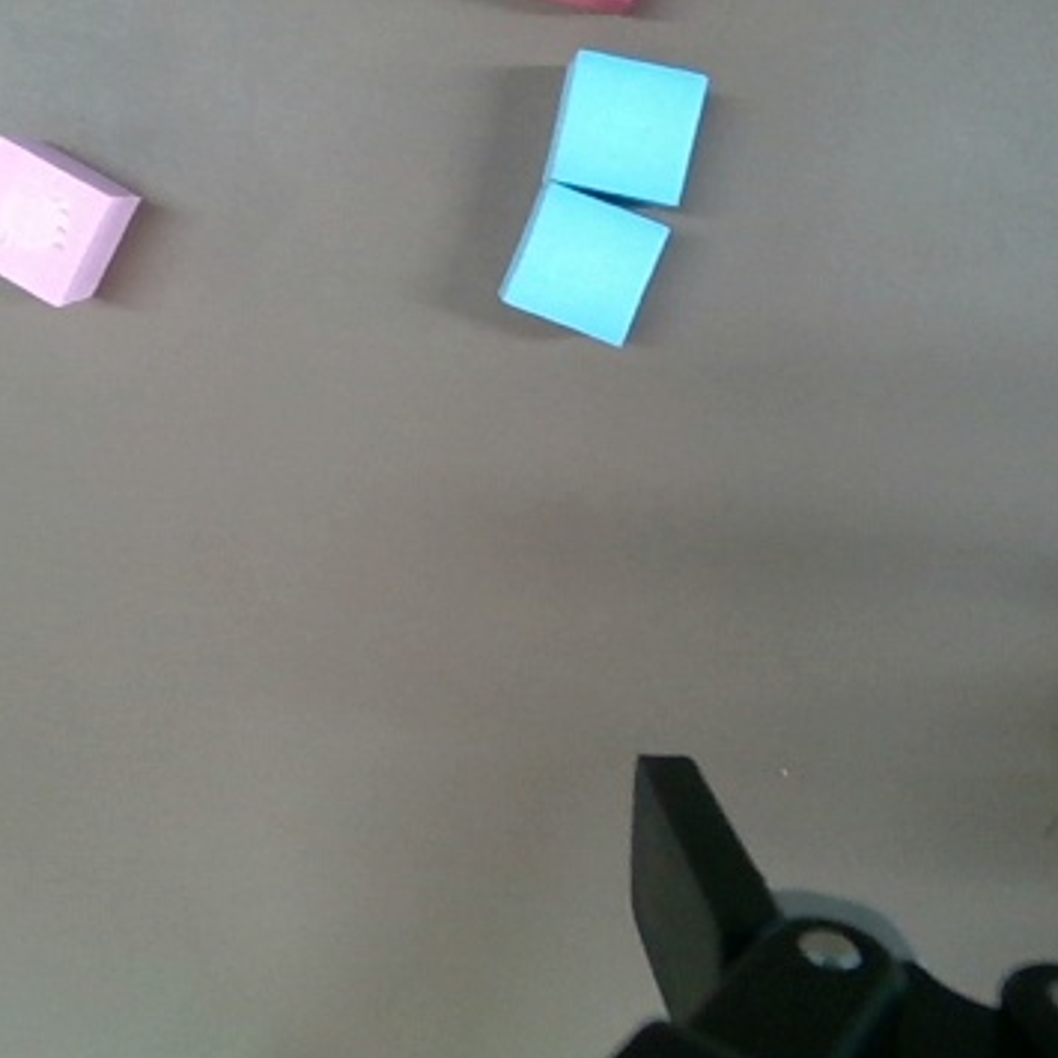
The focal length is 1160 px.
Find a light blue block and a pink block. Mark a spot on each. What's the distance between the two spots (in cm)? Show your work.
Light blue block: at (588, 251), depth ≈ 54.0 cm
Pink block: at (40, 222), depth ≈ 55.3 cm
Difference across the image ≈ 26.0 cm
Depth difference = 55.3 - 54.0 = 1.3 cm
Distance = √(difference across the image² + depth difference²) = √(26.0² + 1.3²) = 26.0 cm
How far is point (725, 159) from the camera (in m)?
0.587
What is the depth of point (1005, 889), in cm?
64.2
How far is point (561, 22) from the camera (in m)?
0.581
